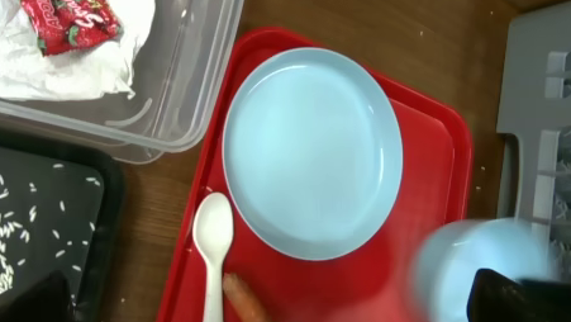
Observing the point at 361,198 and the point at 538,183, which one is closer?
the point at 361,198

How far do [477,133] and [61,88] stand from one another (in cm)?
44.2

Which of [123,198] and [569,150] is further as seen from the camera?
[569,150]

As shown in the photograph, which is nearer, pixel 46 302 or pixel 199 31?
pixel 46 302

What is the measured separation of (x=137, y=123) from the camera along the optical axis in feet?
0.998

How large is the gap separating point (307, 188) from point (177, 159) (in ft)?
0.389

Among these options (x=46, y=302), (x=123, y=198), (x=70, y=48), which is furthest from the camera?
(x=123, y=198)

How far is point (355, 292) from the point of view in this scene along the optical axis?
15.66 inches

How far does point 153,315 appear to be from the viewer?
1.026ft

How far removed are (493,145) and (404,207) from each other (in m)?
0.165

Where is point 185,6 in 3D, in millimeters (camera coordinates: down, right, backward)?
(-125, -81, -325)

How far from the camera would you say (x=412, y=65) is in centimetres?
45.0

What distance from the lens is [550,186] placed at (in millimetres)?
444

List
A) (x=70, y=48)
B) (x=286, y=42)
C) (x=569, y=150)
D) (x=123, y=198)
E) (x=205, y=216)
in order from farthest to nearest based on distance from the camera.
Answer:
(x=569, y=150), (x=286, y=42), (x=205, y=216), (x=123, y=198), (x=70, y=48)

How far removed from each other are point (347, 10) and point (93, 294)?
13.40 inches

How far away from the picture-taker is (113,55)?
0.280m

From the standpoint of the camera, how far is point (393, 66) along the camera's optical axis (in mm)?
437

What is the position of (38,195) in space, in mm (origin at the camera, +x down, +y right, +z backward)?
(24, -170, -276)

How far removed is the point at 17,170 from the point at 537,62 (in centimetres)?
54.0

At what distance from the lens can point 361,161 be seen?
403 millimetres

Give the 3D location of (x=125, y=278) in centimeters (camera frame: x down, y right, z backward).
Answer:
(8.7, -11.9, -30.4)

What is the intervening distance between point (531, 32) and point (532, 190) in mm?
199

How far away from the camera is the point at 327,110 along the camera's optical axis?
1.272 feet
